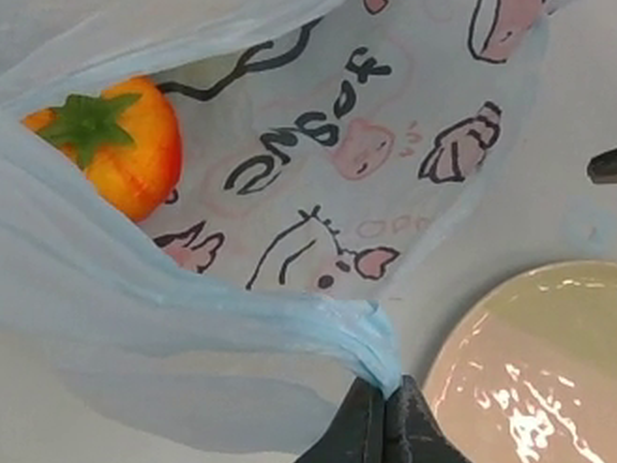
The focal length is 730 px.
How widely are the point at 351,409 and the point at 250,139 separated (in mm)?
275

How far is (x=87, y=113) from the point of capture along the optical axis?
0.330 metres

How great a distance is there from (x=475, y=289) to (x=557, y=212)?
6.9 cm

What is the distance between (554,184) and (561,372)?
0.355 ft

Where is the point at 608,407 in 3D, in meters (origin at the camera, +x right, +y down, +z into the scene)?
(0.167, 0.097, 0.382)

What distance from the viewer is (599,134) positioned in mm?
424

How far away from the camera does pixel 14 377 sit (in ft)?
1.154

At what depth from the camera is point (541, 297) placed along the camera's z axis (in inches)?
15.44

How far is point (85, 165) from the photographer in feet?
1.076

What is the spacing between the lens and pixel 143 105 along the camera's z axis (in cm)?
33.5

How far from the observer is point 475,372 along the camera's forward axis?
14.88 inches

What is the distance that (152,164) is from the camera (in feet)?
1.084

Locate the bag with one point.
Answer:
(68, 255)

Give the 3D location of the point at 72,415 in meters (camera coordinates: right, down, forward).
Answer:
(-0.110, 0.086, 0.351)

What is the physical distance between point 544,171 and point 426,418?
327 millimetres
